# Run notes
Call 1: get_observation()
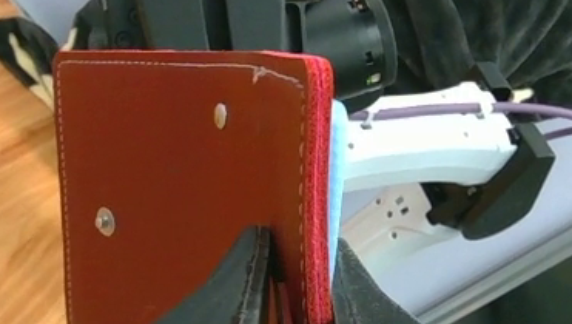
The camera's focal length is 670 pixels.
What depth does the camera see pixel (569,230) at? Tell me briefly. Somewhere near 88.5cm.
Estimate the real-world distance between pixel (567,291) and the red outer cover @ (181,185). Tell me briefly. Estimated: 271.9cm.
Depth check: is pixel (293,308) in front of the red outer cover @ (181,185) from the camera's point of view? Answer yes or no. Yes
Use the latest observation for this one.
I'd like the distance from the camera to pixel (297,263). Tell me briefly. Around 11.8cm.
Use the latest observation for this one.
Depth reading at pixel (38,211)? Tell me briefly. That's 68.9cm.
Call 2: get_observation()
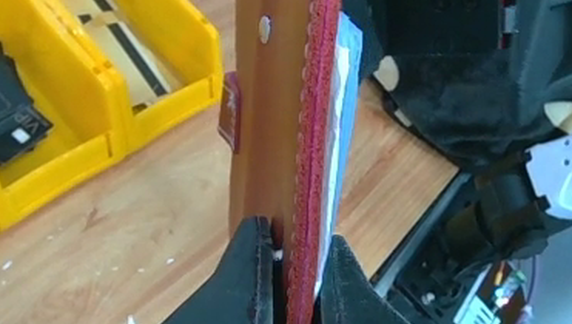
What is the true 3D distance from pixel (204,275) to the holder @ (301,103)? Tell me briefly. Somewhere around 47.3cm.
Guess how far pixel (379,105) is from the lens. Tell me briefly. 77.4cm or so.
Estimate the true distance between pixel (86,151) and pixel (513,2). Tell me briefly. Roughly 37.5cm.
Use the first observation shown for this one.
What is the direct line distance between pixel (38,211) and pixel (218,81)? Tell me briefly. Somewhere around 60.7cm.
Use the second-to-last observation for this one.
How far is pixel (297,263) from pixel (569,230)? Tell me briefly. Roughly 86.0cm.
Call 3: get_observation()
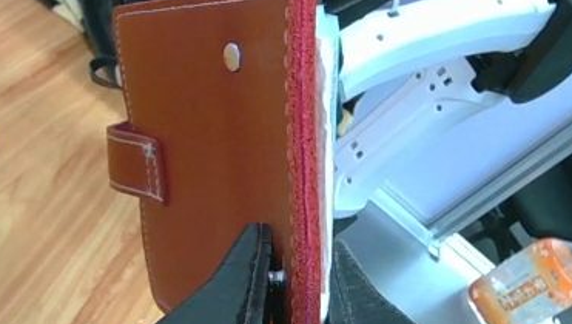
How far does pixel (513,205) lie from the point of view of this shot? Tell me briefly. About 245.0cm.
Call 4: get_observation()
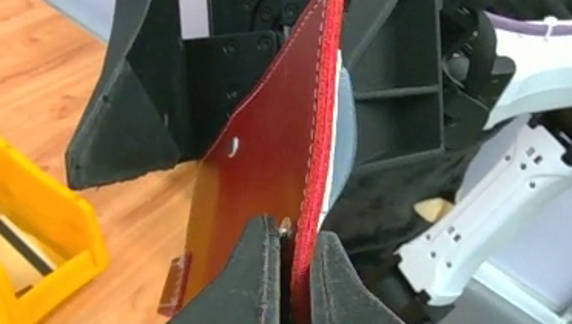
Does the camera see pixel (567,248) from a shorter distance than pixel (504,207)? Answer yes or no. No
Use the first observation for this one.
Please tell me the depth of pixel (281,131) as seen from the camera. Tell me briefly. I'd estimate 12.2cm.
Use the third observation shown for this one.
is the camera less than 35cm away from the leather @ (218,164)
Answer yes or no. Yes
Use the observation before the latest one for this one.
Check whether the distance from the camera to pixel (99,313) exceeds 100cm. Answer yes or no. No
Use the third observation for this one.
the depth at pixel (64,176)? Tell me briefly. Estimated at 65.4cm.
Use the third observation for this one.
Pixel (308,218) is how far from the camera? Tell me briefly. About 11.4cm from the camera.
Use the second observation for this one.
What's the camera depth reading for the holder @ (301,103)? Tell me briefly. 10.7cm from the camera.
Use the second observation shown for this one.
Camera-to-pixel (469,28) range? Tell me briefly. Looks like 22.6cm.
